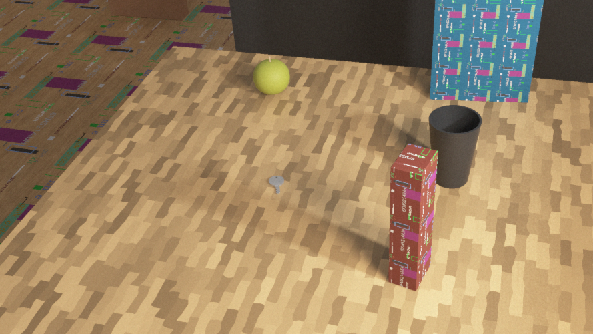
<question>The cup located at (453, 144) is how far from the camera in centimeters?</question>
<answer>Roughly 96 cm.</answer>
<question>In terms of distance from the camera, by what margin does the key located at (276, 182) exceed the box located at (411, 215) in centimeters?</question>
<answer>Around 25 cm, I think.</answer>
<question>How much more remote from the camera is the surface at (540, 75) than the surface at (457, 5) in centimeters?</question>
<answer>Estimated 48 cm.</answer>
<question>Say whether the surface at (492, 39) sits closer to the lens than the surface at (67, 256) does. True or false?</question>
<answer>false</answer>
<question>How far back from the lens is the surface at (426, 54) in centimeters?</question>
<answer>About 162 cm.</answer>
